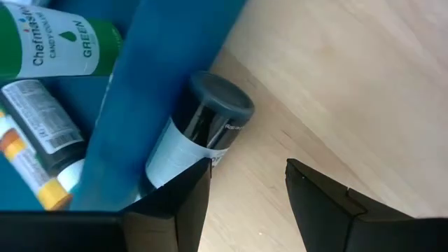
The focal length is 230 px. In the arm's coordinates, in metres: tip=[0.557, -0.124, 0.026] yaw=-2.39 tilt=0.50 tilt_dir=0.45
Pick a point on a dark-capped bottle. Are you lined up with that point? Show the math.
Dark-capped bottle: at (199, 129)
Spot straight below the gripper: (262, 155)
Gap right in the picture ≈ -0.020 m
Gap up in the picture ≈ 0.018 m
Picture right, in the arm's axes = (cos(yaw), sin(yaw)) = (cos(-2.39), sin(-2.39)) = (-0.731, -0.683)
Picture up, in the arm's axes = (-sin(yaw), cos(yaw)) = (0.683, -0.731)
Move = gap right × picture right + gap up × picture up = -0.020 × (-0.731, -0.683) + 0.018 × (0.683, -0.731) = (0.027, 0.001) m
Target = tip + move = (0.557, -0.124) + (0.027, 0.001) = (0.584, -0.123) m
Length of the move = √(0.027² + 0.001²) = 0.027 m
Lined up (within 0.02 m)? 0.027 ≥ 0.02, so no
